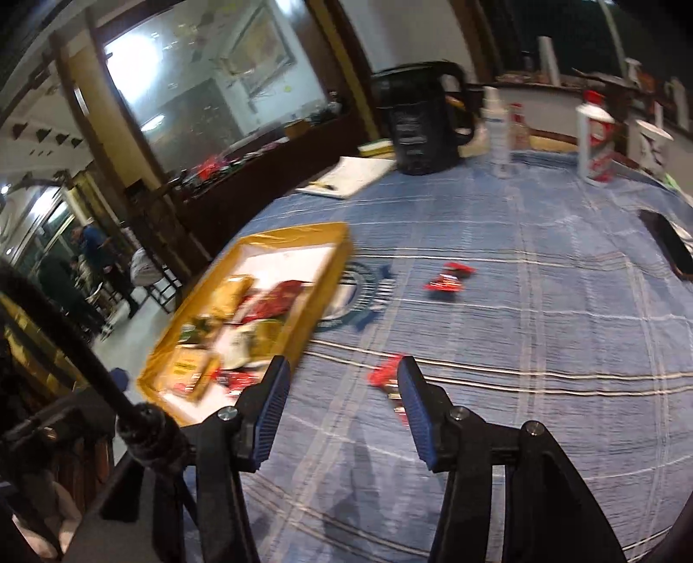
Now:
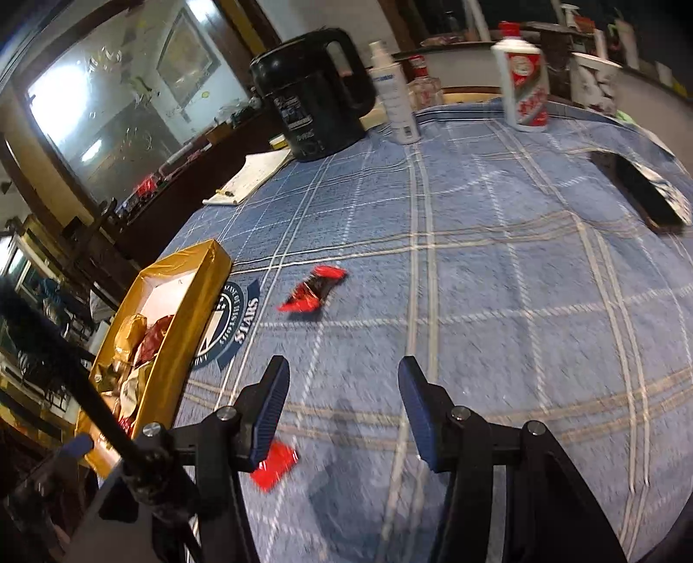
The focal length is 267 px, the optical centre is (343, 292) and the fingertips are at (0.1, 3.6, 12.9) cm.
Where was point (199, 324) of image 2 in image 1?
[328, 292]
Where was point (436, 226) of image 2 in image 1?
[535, 249]
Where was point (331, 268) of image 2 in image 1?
[462, 265]
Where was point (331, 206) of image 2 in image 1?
[450, 218]
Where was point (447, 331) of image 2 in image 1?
[548, 319]
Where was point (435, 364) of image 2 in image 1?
[542, 338]
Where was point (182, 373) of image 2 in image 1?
[308, 334]
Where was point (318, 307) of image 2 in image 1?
[455, 292]
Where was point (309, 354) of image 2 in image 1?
[450, 325]
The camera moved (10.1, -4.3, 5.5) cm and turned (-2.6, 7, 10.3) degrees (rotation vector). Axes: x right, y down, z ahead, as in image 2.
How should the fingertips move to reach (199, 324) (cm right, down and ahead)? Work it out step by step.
Match in image 1: (328, 292)
Lens distortion: too large to triangulate
Estimated depth: about 25.6 cm
Right of the camera: about -15.5 cm
Down from the camera: about 3.4 cm
From the fingertips = (right, down, depth) - fingertips = (-15.5, 3.4, 25.6) - (0.1, 3.6, 12.9) = (-15.6, -0.2, 12.7) cm
Would closing now pinch that exact spot? no
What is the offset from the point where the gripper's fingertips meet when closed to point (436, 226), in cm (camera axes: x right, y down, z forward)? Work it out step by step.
Match in image 1: (535, 249)
Lens distortion: too large to triangulate
Estimated depth: about 22.8 cm
Right of the camera: about 8.5 cm
Down from the camera: about -6.1 cm
From the fingertips = (right, down, depth) - fingertips = (8.5, -6.1, 22.8) - (0.1, 3.6, 12.9) = (8.4, -9.7, 9.9) cm
Would closing now pinch that exact spot? no
